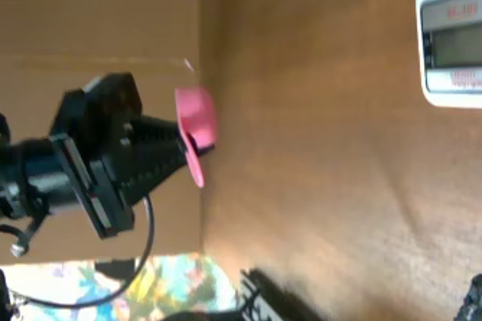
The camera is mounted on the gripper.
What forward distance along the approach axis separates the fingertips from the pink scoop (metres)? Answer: 0.234 m.
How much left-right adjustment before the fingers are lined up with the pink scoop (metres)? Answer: 0.036 m left, approximately.
